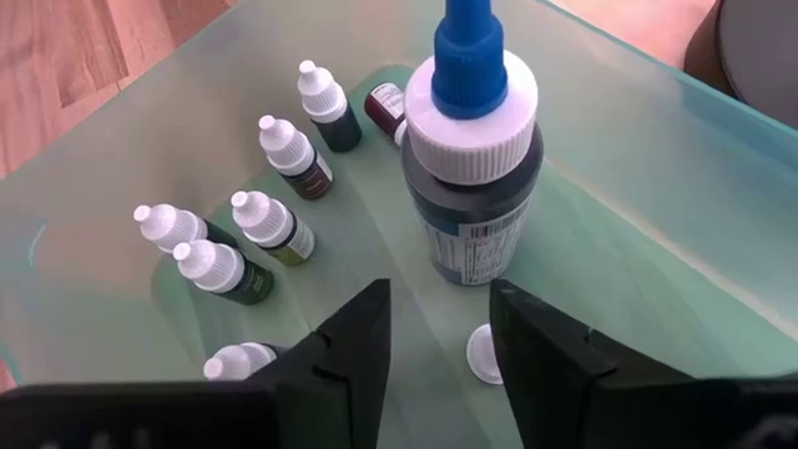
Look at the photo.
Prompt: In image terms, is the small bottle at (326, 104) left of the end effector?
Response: Yes

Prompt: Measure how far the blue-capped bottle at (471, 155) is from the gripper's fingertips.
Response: 0.044 meters

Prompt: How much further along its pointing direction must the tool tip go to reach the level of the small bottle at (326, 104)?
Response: 0.077 meters

